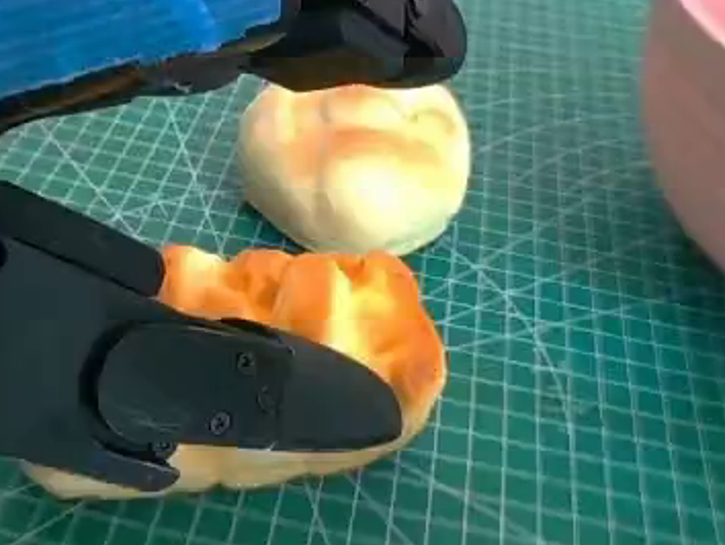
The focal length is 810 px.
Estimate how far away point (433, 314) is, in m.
0.255
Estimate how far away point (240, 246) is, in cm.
26.9
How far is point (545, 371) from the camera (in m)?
0.243
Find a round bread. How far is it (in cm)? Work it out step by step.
Pixel: (355, 171)
Edges: (240, 168), (467, 171)
Size in pixels = sqrt((467 - 240)^2 + (171 - 168)^2) = 227 px
Real size: about 7.4 cm
Distance from the camera = focal length * real size / size in pixels = 810 * 7.4 / 227 = 26.4 cm
